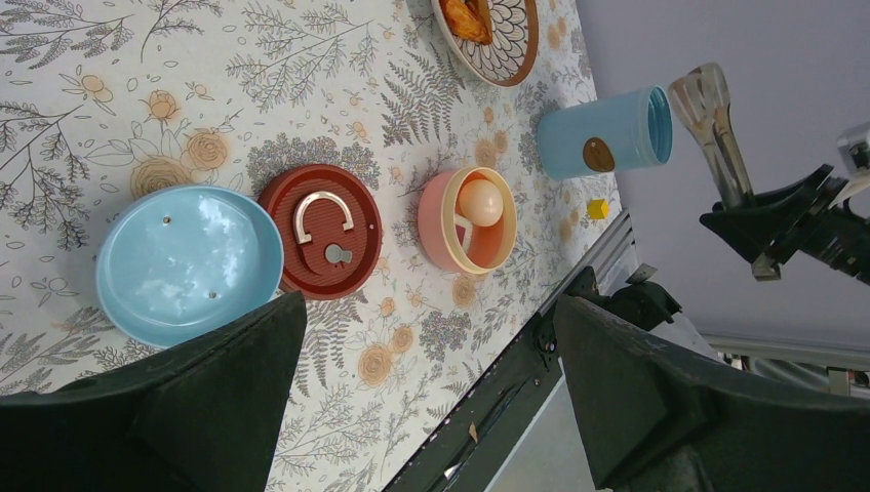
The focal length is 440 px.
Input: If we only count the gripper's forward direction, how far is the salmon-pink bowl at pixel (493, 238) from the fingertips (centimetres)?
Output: About 25.7 centimetres.
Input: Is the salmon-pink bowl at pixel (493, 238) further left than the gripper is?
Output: No.
